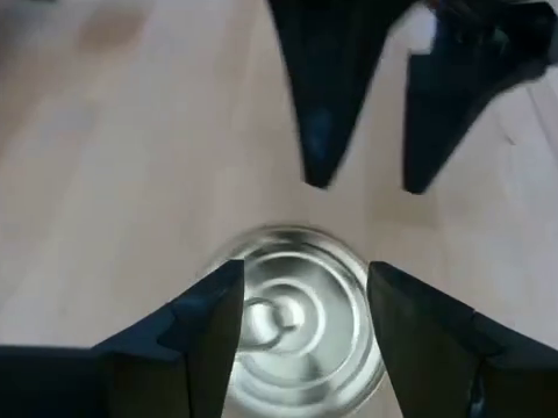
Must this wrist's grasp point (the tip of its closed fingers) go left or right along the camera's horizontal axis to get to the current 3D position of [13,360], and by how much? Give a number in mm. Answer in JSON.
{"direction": "left", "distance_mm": 31}

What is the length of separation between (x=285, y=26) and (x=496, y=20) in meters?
0.107

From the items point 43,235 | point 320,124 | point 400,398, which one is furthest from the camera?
point 43,235

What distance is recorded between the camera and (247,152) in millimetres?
249

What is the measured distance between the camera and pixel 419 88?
0.633 feet

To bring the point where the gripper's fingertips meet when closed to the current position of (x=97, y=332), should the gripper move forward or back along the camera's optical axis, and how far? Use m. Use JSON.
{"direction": "forward", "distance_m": 0.071}

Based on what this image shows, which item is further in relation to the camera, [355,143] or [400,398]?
[355,143]

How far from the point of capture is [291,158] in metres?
0.250

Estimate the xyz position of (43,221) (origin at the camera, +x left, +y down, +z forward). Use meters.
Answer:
(0.134, 0.007, 0.208)

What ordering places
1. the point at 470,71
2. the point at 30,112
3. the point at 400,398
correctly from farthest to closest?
the point at 30,112, the point at 470,71, the point at 400,398

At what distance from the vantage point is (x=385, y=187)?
245 millimetres

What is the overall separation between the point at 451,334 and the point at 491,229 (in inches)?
7.82

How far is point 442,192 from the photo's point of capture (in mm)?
248

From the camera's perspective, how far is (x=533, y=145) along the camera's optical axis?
27.9cm

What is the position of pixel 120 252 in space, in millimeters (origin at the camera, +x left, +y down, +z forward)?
(88, 24, 204)

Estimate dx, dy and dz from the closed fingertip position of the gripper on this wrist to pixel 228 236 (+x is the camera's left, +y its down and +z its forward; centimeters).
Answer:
(3.5, -0.4, 10.6)

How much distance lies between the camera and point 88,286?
0.631 feet

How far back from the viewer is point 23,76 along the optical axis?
0.867ft

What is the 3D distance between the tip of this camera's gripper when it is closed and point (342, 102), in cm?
5.8

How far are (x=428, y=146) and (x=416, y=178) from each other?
16mm

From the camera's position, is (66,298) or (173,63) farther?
(173,63)

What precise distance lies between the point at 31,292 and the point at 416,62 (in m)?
0.231

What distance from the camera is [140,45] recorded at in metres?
0.293

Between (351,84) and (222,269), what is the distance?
2.79 inches

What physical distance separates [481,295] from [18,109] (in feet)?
1.033

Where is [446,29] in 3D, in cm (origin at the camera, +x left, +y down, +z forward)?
(-7.9, -8.4, 17.9)

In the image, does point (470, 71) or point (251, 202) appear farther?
point (251, 202)
